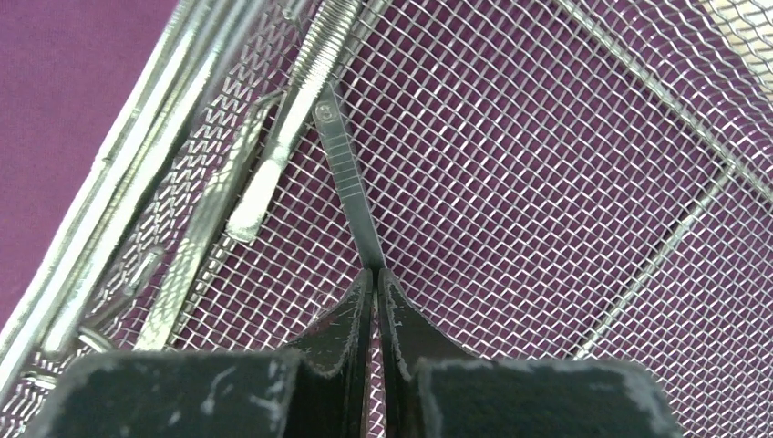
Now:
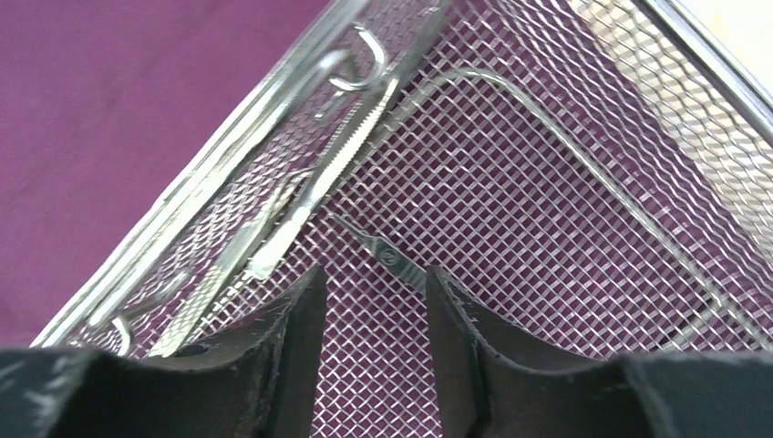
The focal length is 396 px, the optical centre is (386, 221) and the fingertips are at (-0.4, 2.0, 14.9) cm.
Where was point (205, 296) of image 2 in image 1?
[184, 276]
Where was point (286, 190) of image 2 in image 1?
[254, 128]
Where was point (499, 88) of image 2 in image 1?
out of view
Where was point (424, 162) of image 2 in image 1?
[416, 63]
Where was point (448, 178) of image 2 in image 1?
[447, 77]
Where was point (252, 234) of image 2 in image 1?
[222, 192]
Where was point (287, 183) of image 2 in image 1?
[254, 119]
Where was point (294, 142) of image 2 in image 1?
[255, 59]
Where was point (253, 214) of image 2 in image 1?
[219, 166]
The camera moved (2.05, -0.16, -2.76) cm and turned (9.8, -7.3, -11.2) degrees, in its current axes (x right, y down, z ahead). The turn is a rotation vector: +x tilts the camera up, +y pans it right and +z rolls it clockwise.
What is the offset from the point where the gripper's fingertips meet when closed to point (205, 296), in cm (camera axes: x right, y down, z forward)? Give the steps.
Match in image 1: (184, 276)
Lens distortion: small
With the camera's turn undone = (184, 276) rotated by (-9.8, 7.3, 11.2) degrees = (226, 307)
Disparity in x = 226 − 205 = 21 px
Pixels from centre = 226 − 386 = -160 px
Depth = (focal length × move right − pixels from centre × move ahead) ÷ disparity = (396 × 2.05 − (-160) × (-2.76)) ÷ 21 = (811.8 − 441.6) ÷ 21 = 370.2 ÷ 21 = 17.6 cm
Right of the camera = (x − centre x) × depth ÷ focal length = (205 − 386) × 17.6 ÷ 396 = -8.0 cm
Down from the camera = (y − centre y) × depth ÷ focal length = (296 − 221) × 17.6 ÷ 396 = 3.3 cm
Offset = (right, down, depth) − fingertips = (-8.0, 3.3, 17.6) − (-0.4, 2.0, 14.9) = (-7.6, 1.3, 2.7) cm
Between the fingers? no
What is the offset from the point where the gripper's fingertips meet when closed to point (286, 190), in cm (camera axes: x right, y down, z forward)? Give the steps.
Match in image 1: (254, 128)
Lens distortion: small
With the camera's turn undone = (254, 128) rotated by (-9.8, 7.3, 11.2) degrees = (324, 181)
Disparity in x = 324 − 286 = 38 px
Pixels from centre = 324 − 386 = -62 px
Depth = (focal length × move right − pixels from centre × move ahead) ÷ disparity = (396 × 2.05 − (-62) × (-2.76)) ÷ 38 = (811.8 − 171.12) ÷ 38 = 640.68 ÷ 38 = 16.9 cm
Right of the camera = (x − centre x) × depth ÷ focal length = (286 − 386) × 16.9 ÷ 396 = -4.3 cm
Down from the camera = (y − centre y) × depth ÷ focal length = (190 − 221) × 16.9 ÷ 396 = -1.3 cm
Offset = (right, down, depth) − fingertips = (-4.3, -1.3, 16.9) − (-0.4, 2.0, 14.9) = (-3.9, -3.3, 2.0) cm
Between the fingers? no
